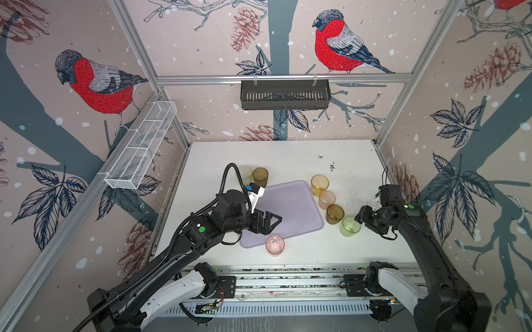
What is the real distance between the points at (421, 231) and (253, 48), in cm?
88.0
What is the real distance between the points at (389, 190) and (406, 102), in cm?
62.1
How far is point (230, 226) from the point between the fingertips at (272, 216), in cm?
18.2
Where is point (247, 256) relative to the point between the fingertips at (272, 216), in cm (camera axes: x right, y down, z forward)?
-10.3, 20.1, 13.5
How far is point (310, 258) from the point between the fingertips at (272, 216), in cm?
27.4
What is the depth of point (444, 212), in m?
0.784
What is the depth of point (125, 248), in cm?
76.6
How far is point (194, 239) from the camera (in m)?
0.494
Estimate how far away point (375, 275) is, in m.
0.664
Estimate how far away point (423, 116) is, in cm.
87.1
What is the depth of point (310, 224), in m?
0.896
